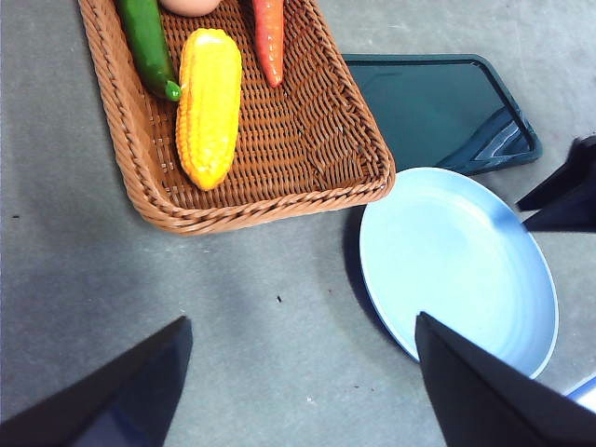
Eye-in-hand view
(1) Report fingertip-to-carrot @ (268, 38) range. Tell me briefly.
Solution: Close to 328 millimetres.
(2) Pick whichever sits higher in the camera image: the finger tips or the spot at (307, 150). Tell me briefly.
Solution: In the camera image, the spot at (307, 150) appears higher than the finger tips.
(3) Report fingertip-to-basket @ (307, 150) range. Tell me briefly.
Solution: Close to 273 millimetres.
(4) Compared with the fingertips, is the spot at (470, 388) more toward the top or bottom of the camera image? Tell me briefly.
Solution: The spot at (470, 388) is closer to the bottom edge than the fingertips.
